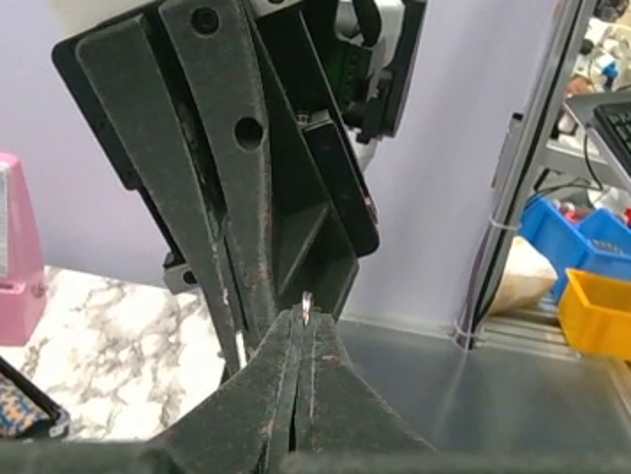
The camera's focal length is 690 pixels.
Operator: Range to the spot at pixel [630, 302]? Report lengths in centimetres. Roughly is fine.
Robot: Estimated at 106 cm.
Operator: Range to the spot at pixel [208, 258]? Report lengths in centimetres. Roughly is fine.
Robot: Estimated at 19 cm.
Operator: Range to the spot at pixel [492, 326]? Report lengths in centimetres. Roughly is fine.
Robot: Estimated at 102 cm.
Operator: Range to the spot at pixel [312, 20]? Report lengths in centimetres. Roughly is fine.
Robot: Estimated at 32 cm.
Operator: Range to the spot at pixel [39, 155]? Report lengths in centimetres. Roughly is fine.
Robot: Estimated at 90 cm.
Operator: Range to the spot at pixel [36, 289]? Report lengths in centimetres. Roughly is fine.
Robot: Estimated at 81 cm.
